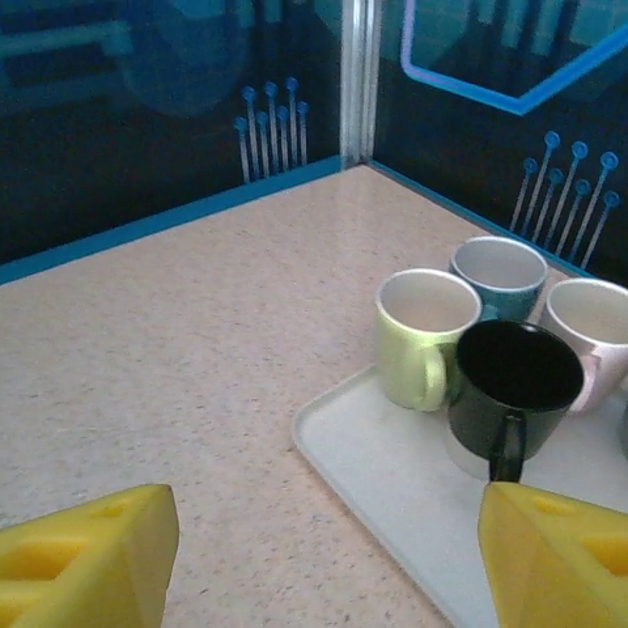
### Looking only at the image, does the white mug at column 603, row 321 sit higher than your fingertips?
Yes

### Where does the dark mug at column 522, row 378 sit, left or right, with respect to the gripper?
Right

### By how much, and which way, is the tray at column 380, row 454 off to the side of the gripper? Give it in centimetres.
Right: 4.7 centimetres

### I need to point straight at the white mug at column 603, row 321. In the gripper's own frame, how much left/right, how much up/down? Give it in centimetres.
Right: 23.1 centimetres, then down: 11.4 centimetres

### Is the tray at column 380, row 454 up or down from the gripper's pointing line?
Down

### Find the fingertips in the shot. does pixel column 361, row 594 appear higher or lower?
Lower

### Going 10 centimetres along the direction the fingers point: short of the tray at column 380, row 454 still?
Yes

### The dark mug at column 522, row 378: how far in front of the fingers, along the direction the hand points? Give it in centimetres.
About 26.2 centimetres

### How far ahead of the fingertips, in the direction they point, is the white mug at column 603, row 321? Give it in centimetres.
About 30.8 centimetres

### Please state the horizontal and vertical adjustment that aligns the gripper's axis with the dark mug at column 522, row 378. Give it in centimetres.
Right: 15.2 centimetres, then down: 14.1 centimetres

